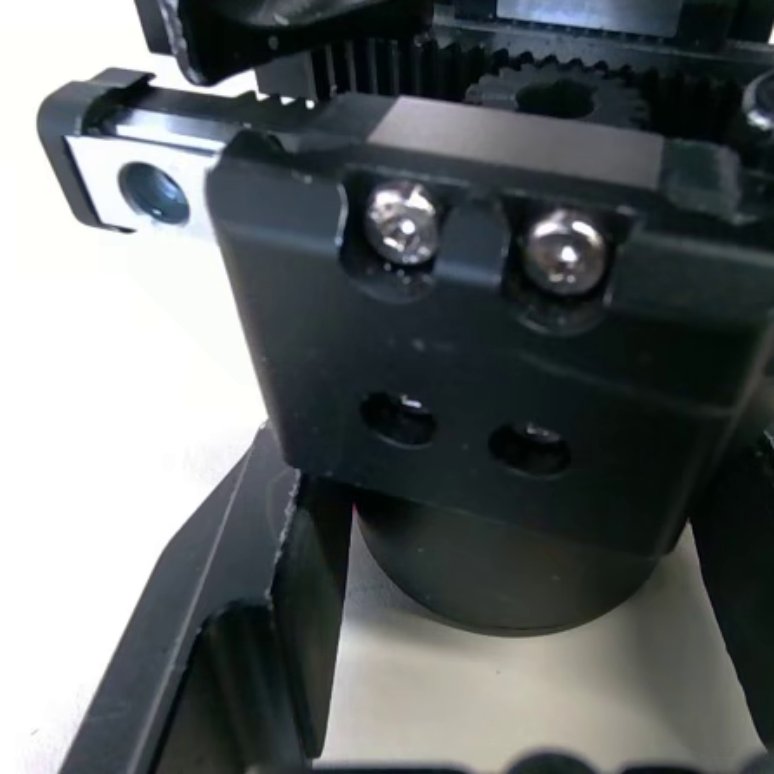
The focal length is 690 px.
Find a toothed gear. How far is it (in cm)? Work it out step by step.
Position in the image: (570, 92)
Edges: (482, 80), (647, 104)
Span in the image = sqrt((647 - 482)^2 + (104 - 80)^2) = 167 px
True span ≈ 1.5 cm
Distance = focal length * true span / span in the image = 690 * 1.5 / 167 = 6.2 cm
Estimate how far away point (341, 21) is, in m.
0.064
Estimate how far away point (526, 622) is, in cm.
8.1
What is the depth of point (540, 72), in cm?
6.5
